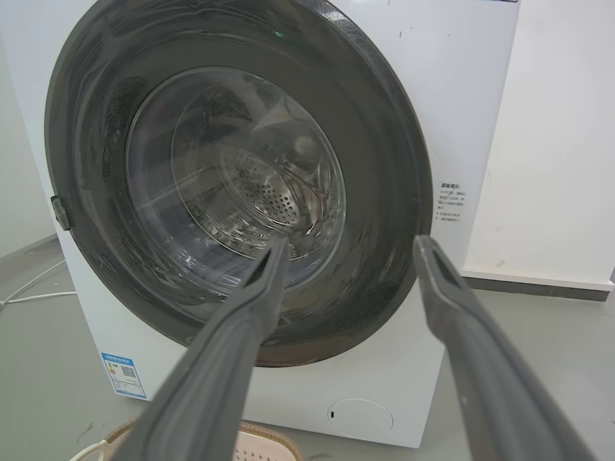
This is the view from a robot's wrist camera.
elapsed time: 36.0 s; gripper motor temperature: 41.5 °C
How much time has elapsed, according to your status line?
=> The elapsed time is 36.0 s.
Of the spot at pixel <228, 107> and the spot at pixel <578, 380>, which is a longer way from the camera? Reply in plain English.
=> Between the spot at pixel <228, 107> and the spot at pixel <578, 380>, the object deeper in the scene is the spot at pixel <578, 380>.
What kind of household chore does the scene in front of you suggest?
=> doing laundry
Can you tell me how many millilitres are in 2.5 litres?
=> There are 2500 millilitres in 2.5 litres.
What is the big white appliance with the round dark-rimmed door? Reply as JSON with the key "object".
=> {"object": "washing machine"}
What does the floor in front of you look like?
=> plain, smooth grey floor
